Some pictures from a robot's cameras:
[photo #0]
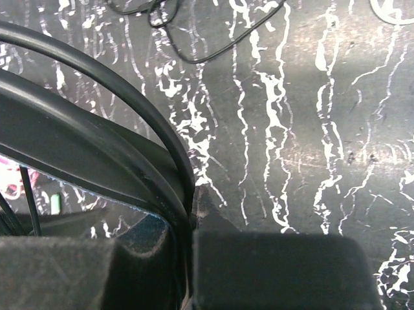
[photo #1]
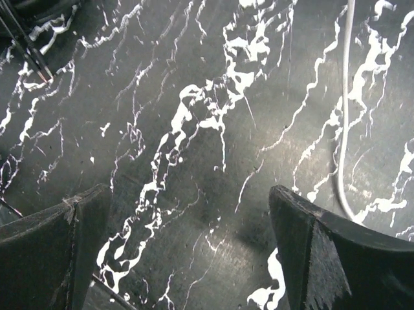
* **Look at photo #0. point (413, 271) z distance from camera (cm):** 33
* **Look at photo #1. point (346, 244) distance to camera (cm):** 7
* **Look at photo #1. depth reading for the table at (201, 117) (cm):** 27
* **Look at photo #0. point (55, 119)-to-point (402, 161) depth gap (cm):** 22
